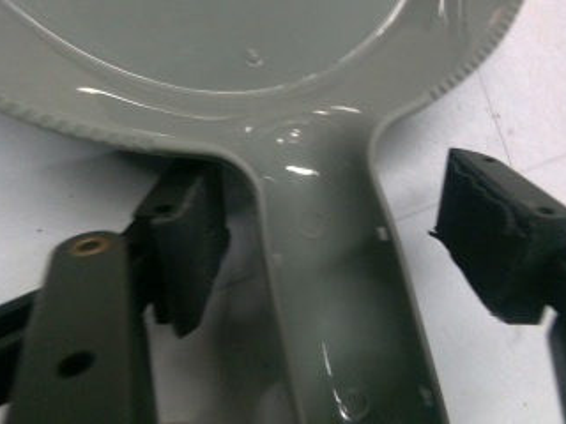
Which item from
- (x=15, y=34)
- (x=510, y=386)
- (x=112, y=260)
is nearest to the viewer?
(x=112, y=260)

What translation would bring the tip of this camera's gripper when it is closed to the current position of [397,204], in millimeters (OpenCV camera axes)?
(22, 2, 7)

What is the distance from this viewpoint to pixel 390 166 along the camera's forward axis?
11.5cm

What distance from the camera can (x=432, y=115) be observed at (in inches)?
4.68

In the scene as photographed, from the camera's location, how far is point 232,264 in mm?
107

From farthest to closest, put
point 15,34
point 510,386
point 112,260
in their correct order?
point 510,386
point 15,34
point 112,260

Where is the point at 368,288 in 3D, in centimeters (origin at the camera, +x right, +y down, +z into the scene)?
(2.0, 1.8, 8.9)

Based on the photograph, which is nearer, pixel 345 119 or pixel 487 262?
pixel 487 262

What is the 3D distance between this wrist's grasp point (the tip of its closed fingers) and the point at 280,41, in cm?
4.5

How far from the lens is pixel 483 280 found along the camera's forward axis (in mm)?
78

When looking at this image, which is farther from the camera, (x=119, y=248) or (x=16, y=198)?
(x=16, y=198)

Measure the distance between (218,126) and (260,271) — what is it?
0.133ft

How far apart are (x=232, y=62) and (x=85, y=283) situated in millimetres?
71

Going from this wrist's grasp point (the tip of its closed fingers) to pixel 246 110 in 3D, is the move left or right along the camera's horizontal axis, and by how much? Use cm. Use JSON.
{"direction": "left", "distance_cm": 2.2}

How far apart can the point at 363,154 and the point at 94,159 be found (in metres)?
0.070

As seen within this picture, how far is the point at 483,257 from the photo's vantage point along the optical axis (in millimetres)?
77

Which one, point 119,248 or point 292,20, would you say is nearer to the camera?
point 119,248

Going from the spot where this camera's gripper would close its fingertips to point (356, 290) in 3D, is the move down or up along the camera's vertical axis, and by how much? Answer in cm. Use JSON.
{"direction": "down", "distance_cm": 2.3}

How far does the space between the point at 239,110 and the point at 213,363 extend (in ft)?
0.221

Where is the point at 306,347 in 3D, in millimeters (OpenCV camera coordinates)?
(5, 30, 85)

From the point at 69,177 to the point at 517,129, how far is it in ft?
0.448

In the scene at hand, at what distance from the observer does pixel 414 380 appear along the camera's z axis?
80 millimetres

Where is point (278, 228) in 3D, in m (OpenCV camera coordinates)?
(-0.001, 0.004, 0.092)

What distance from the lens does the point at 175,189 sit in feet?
0.256

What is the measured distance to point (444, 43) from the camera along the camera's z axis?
0.109m

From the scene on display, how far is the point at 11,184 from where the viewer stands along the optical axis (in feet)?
0.328

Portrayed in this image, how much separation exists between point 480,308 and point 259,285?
70mm
